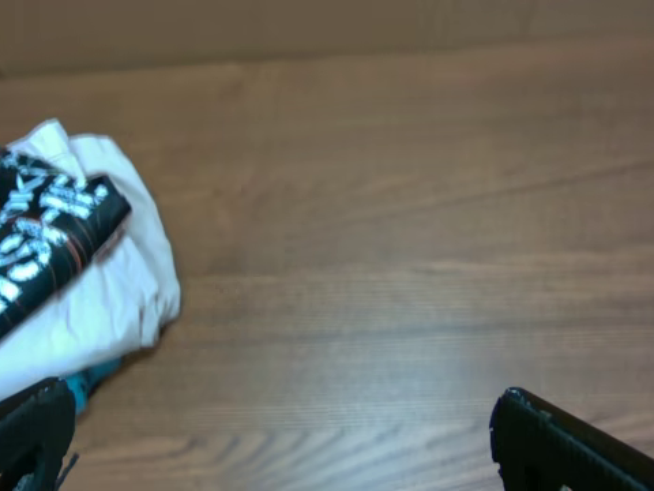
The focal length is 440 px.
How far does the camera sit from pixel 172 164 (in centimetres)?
55.4

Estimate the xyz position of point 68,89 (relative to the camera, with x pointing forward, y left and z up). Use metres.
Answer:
(0.630, 0.389, 0.236)

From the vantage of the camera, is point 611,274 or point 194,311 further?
point 611,274

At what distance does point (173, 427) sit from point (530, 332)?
0.350m

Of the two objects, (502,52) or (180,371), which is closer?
(180,371)

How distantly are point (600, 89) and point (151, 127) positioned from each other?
0.622 metres

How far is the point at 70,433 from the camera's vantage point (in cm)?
9.0

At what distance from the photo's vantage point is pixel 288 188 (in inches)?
21.11

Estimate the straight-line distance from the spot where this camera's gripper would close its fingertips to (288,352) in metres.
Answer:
0.341

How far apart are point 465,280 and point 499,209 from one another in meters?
0.108

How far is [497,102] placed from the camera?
0.627m

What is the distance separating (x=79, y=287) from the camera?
1.223 feet

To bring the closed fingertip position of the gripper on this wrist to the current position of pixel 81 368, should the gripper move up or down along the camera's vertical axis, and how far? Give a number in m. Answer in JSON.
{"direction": "down", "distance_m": 0.069}

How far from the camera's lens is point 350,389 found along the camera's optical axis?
0.411m

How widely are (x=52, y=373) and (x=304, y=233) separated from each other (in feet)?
0.923

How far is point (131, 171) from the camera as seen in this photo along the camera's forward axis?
0.488 metres

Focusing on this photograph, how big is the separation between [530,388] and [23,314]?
0.441 meters

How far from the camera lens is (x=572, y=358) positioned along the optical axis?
435 mm

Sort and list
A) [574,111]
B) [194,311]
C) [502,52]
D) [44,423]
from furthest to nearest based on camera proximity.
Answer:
[502,52] → [574,111] → [194,311] → [44,423]

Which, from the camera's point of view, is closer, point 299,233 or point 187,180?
point 299,233

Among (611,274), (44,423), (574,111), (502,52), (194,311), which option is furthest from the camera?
(502,52)

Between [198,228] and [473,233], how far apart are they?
12.24 inches

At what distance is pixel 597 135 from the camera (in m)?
0.597

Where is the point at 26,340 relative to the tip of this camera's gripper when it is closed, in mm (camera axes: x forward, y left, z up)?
(236, 230, -42)

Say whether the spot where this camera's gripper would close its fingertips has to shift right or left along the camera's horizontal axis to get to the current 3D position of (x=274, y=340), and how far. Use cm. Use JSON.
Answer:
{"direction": "left", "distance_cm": 4.2}

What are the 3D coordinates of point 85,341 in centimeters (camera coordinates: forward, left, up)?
(34.6, 19.9, -7.9)

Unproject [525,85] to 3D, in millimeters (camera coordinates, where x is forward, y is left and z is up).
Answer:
(649, -278, 226)
